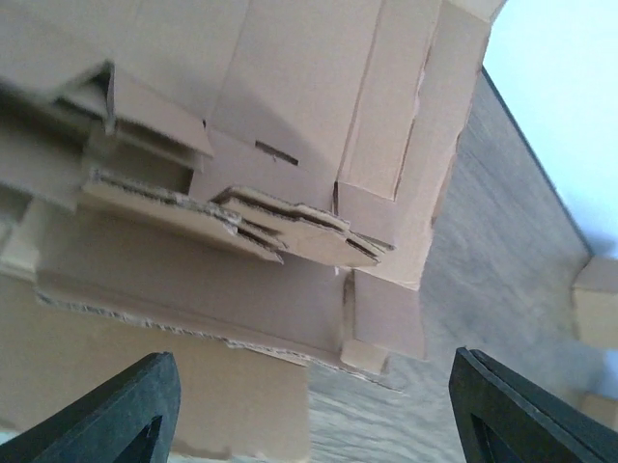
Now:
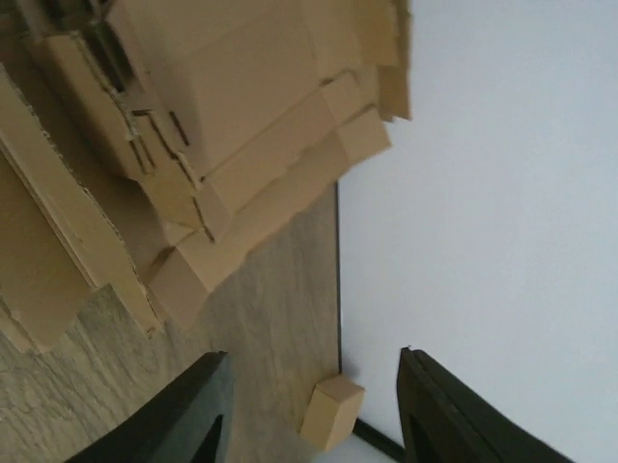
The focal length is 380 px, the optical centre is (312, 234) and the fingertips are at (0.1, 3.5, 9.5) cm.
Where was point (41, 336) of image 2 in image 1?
[293, 454]
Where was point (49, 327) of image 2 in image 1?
[296, 437]
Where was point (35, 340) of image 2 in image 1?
[291, 461]
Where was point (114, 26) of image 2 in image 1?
[130, 116]
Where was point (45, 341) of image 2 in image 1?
[301, 455]
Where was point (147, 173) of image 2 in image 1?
[277, 246]
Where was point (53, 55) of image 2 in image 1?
[104, 199]
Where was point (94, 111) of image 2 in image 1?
[183, 222]
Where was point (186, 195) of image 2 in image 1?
[336, 241]
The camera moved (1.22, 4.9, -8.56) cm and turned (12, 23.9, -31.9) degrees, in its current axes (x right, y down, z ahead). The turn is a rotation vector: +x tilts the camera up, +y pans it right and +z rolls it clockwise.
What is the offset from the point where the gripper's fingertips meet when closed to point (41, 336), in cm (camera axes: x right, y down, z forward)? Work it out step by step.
Same point in image 1: (293, 454)
Lens distortion: small
Without the rotation = (293, 454) rotated by (-12, -23.9, 31.9) degrees = (-91, 522)
Disparity in y = 522 - 336 = 186 px
Pixels from centre = 522 - 234 = 288 px
Depth = (focal length · move down - pixels from centre · move ahead) / disparity = (380 · 4.9 - 288 · (-8.56)) / 186 = (1862 - (-2465.28)) / 186 = 4327.28 / 186 = 23.3 cm
Right of the camera ≈ -16.9 cm
Down from the camera ≈ 6.3 cm
Offset = (right, down, depth) - fingertips = (-16.9, 6.3, 23.3) - (0.1, 3.5, 9.5) = (-17.0, 2.8, 13.8) cm
Between the fingers? no
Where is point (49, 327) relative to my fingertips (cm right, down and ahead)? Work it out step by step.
Same point in image 1: (296, 437)
Lens distortion: small
Without the rotation = (296, 437) rotated by (-12, -23.9, 31.9) degrees = (-67, 498)
Disparity in y = 498 - 327 = 171 px
Pixels from centre = 498 - 234 = 264 px
Depth = (focal length · move down - pixels from centre · move ahead) / disparity = (380 · 4.9 - 264 · (-8.56)) / 171 = (1862 - (-2259.84)) / 171 = 4121.84 / 171 = 24.1 cm
Right of the camera ≈ -17.0 cm
Down from the camera ≈ 6.0 cm
Offset = (right, down, depth) - fingertips = (-17.0, 6.0, 24.1) - (0.1, 3.5, 9.5) = (-17.1, 2.5, 14.6) cm
Between the fingers? no
